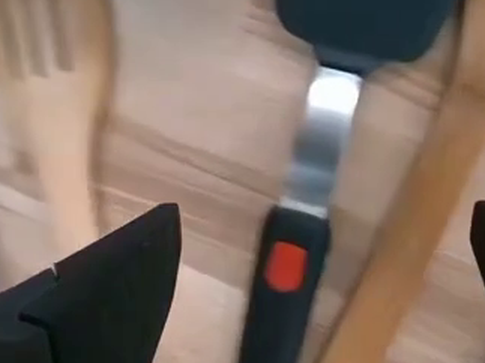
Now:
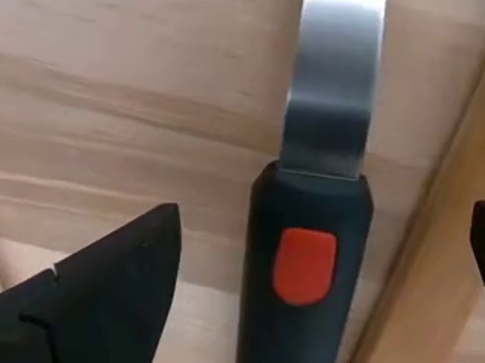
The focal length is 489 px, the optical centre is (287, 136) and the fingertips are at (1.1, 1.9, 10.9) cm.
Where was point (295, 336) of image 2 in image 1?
[277, 314]
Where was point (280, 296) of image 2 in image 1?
[269, 285]
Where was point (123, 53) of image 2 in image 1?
[204, 131]
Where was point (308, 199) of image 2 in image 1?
[293, 226]
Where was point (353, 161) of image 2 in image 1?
[322, 207]
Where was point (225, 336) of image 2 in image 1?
[237, 322]
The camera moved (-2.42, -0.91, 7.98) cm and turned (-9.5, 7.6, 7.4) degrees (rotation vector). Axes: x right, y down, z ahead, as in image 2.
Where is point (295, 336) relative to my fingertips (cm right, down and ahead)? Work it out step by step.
Match in image 1: (277, 314)
Lens distortion: small
With the camera's turn undone = (277, 314) rotated by (9.5, -7.6, -7.4) degrees = (231, 232)
Shift in y = 232 - 336 = -104 px
Pixels from centre = 232 - 136 = 96 px
Depth = (focal length × move down - pixels from centre × move ahead) / shift = (489 × (-0.91) - 96 × 7.98) / (-104) = (-444.99 - 766.08) / (-104) = -1211.07 / (-104) = 11.6 cm
Right of the camera = (x - centre x) × depth / focal length = (295 - 287) × 11.6 / 489 = 0.2 cm
Down from the camera = (y - centre y) × depth / focal length = (336 - 136) × 11.6 / 489 = 4.7 cm
From the fingertips = (right, down, depth) - fingertips = (0.2, 4.7, 11.6) - (1.1, 1.9, 10.9) = (-0.9, 2.8, 0.7) cm
Between the fingers? no
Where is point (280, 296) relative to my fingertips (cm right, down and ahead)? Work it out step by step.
Match in image 1: (269, 285)
Lens distortion: small
With the camera's turn undone = (269, 285) rotated by (9.5, -7.6, -7.4) degrees = (219, 206)
Shift in y = 206 - 296 = -90 px
Pixels from centre = 206 - 136 = 70 px
Depth = (focal length × move down - pixels from centre × move ahead) / shift = (489 × (-0.91) - 70 × 7.98) / (-90) = (-444.99 - 558.6) / (-90) = -1003.59 / (-90) = 11.2 cm
Right of the camera = (x - centre x) × depth / focal length = (280 - 287) × 11.2 / 489 = -0.2 cm
Down from the camera = (y - centre y) × depth / focal length = (296 - 136) × 11.2 / 489 = 3.7 cm
From the fingertips = (right, down, depth) - fingertips = (-0.2, 3.7, 11.2) - (1.1, 1.9, 10.9) = (-1.3, 1.8, 0.3) cm
Between the fingers? maybe
